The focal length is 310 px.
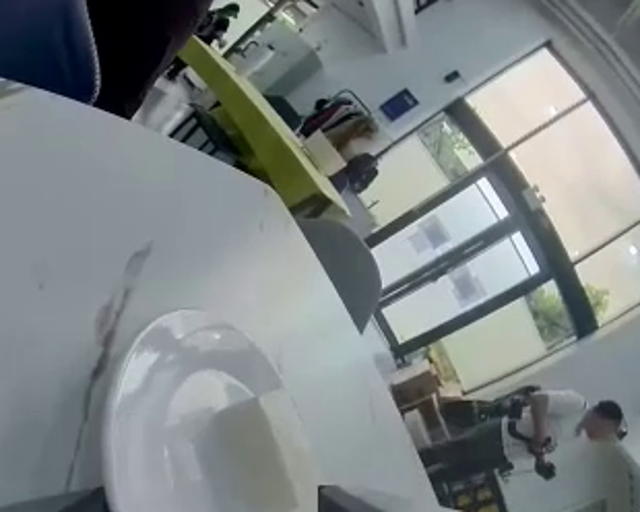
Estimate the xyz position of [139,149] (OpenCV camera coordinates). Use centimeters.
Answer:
(-13.0, -8.8, 21.5)

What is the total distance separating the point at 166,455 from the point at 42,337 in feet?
0.212

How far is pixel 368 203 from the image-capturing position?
14.204 ft

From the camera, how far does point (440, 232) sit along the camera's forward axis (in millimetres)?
4161

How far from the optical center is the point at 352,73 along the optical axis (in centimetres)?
413.2

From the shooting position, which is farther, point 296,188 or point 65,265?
point 296,188

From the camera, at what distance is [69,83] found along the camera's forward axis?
381 mm

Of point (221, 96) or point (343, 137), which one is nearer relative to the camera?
point (221, 96)

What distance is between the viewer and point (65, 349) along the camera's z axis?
8.3cm

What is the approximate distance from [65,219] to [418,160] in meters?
4.473

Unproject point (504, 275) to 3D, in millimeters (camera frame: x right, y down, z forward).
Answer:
(2274, 149, 3871)

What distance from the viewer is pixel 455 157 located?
408.5cm

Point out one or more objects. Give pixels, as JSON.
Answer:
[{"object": "food", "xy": [252, 449]}]

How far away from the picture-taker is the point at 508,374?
372.7cm

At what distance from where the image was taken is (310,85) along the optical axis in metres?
4.249

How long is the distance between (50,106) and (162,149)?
99mm

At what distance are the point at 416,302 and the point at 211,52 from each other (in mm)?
3600

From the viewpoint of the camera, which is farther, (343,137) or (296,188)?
(343,137)
